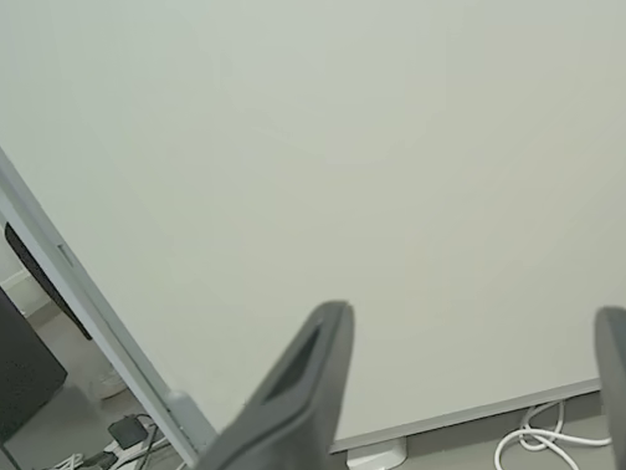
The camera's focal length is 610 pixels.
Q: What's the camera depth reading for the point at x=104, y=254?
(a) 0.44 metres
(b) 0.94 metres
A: b
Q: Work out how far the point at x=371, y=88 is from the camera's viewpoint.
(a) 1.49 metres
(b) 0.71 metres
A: b
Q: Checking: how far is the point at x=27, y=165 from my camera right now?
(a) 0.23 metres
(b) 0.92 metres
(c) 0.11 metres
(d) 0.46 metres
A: b
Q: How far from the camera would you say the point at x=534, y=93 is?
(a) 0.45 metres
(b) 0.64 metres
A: b
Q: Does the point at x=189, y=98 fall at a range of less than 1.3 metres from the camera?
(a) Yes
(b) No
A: a
